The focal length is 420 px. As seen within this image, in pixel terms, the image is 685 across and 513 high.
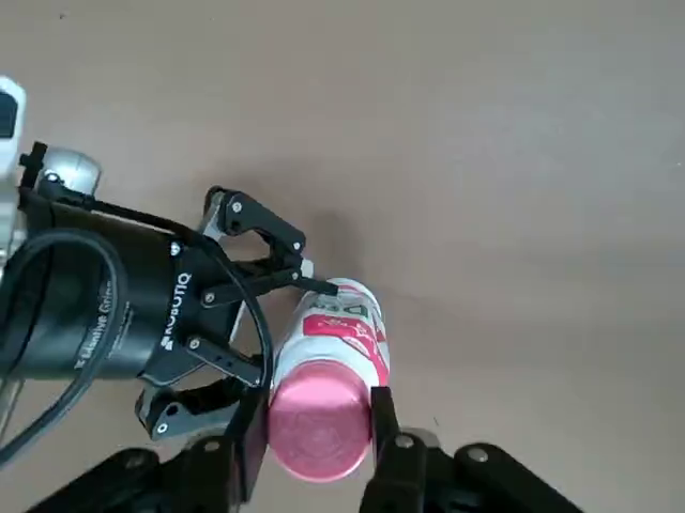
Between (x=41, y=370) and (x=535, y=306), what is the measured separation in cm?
33.2

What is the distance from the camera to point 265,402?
0.468 ft

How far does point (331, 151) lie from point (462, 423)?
256 millimetres

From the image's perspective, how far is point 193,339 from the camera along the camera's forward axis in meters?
0.21

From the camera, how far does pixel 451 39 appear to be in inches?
12.72

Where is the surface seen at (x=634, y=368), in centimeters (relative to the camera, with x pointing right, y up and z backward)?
(24.5, -9.3, -34.7)

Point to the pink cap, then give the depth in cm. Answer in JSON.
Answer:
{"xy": [318, 419], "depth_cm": 14.5}

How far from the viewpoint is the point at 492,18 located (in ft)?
1.05

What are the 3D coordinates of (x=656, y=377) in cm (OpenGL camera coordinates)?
(26.5, -10.1, -34.8)

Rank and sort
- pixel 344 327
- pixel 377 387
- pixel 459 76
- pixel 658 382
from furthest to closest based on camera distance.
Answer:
pixel 658 382 > pixel 459 76 > pixel 344 327 > pixel 377 387

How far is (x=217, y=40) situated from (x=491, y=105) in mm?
224

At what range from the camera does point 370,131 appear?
1.087 feet

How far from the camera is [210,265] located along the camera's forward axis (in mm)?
213

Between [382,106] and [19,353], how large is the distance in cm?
28.1

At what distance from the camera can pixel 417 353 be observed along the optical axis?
1.145ft

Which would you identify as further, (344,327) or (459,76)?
(459,76)

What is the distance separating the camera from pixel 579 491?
359 millimetres

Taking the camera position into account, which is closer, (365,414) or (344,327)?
(365,414)
